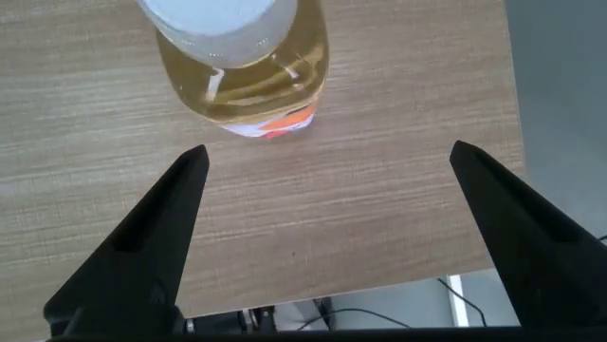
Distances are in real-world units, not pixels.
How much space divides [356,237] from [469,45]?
184mm

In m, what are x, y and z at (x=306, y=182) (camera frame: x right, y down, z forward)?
(0.004, 0.011, 0.257)

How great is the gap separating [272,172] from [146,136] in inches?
4.16

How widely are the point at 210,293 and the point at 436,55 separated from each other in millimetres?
270

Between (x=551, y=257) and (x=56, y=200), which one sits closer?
(x=551, y=257)

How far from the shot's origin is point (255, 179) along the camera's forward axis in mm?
256

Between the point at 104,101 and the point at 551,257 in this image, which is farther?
the point at 104,101

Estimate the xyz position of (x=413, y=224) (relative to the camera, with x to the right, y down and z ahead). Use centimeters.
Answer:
(9.4, 4.7, 26.0)

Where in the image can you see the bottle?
[245,69]

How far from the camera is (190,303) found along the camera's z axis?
25.2cm

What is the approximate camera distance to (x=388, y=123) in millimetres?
259

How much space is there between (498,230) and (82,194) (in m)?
0.283

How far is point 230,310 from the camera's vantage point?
0.832 feet

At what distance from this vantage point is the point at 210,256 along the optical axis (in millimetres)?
253

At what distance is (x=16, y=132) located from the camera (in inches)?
9.70

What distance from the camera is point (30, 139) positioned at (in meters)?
0.247

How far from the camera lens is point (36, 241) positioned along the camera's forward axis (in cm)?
24.7
